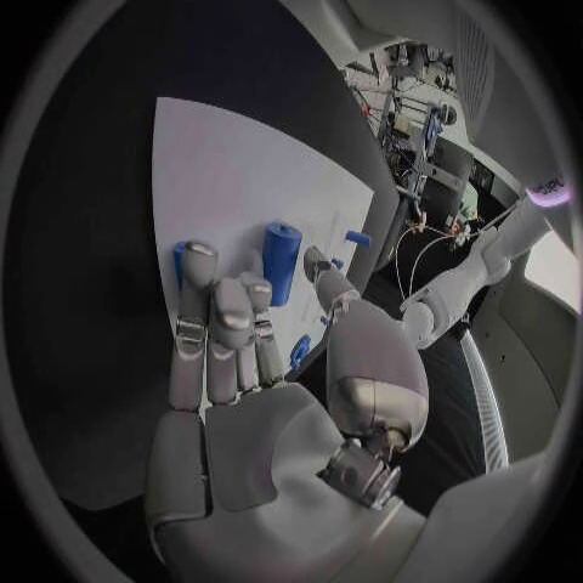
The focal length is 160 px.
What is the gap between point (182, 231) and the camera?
10.0 cm

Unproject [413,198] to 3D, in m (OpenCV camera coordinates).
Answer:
(0.950, -0.557, 0.937)

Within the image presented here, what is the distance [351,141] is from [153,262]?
258 mm

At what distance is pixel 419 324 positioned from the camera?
32.4 centimetres

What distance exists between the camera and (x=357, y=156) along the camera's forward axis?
209 mm

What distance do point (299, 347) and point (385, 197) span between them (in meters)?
0.419

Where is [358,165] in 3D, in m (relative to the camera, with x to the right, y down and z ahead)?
(0.117, -0.164, 0.223)

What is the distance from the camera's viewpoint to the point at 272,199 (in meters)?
0.143

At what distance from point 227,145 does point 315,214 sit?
0.424 ft

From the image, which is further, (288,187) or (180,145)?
(288,187)

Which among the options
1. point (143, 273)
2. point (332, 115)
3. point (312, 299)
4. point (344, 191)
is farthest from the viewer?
point (312, 299)

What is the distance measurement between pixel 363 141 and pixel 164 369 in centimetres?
36.7

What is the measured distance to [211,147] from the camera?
87 millimetres

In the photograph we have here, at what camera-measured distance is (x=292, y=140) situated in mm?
126

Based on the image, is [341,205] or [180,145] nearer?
[180,145]

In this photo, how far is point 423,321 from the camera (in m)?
0.317

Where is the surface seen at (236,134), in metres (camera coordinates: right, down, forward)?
(-0.036, -0.090, 0.093)

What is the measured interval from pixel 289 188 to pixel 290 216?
2.5 centimetres

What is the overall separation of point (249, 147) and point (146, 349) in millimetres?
167

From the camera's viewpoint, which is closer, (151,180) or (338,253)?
(151,180)

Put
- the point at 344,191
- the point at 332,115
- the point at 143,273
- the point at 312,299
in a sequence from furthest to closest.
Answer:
the point at 312,299, the point at 344,191, the point at 332,115, the point at 143,273

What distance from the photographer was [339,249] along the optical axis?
0.292 metres

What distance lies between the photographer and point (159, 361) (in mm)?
129
